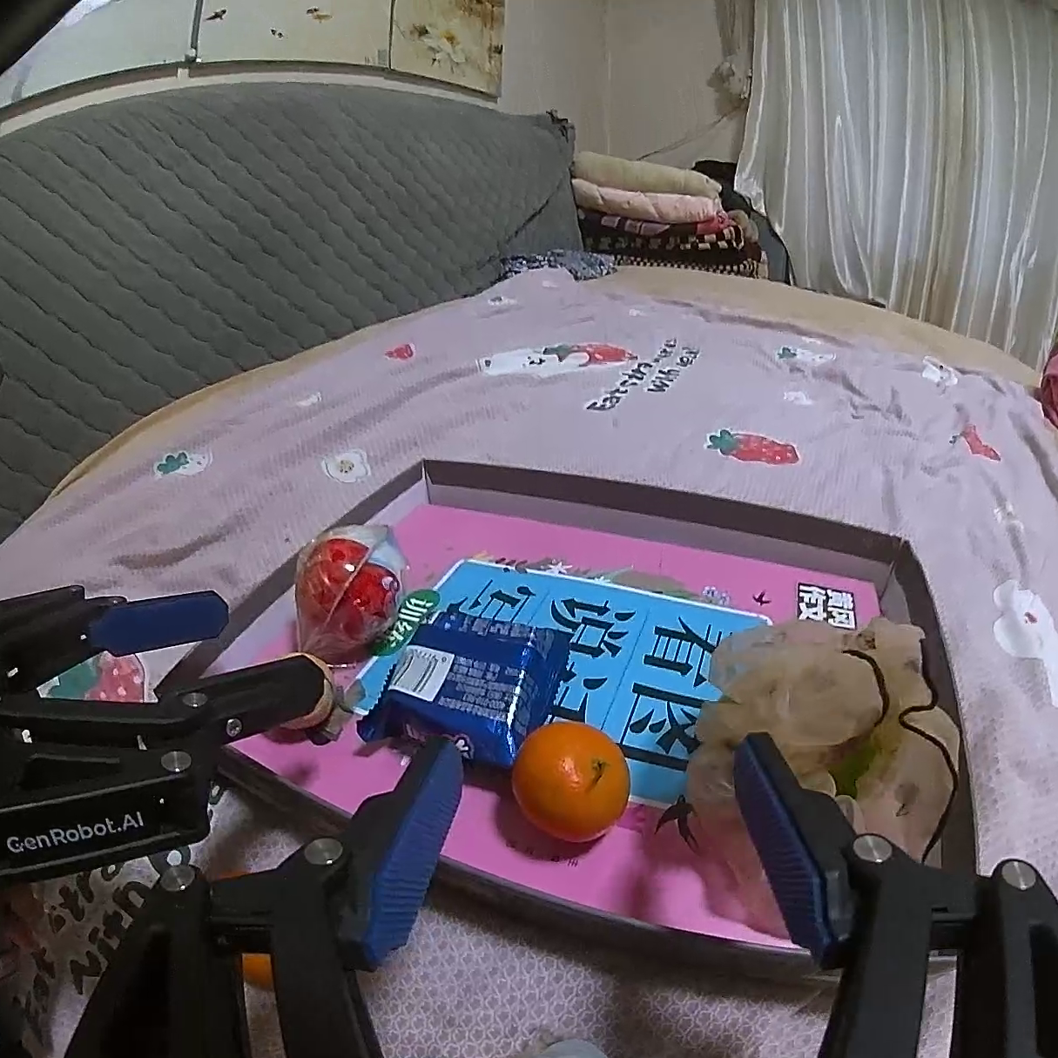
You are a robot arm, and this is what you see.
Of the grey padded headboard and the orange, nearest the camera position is the orange.
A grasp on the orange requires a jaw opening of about 1.4in.
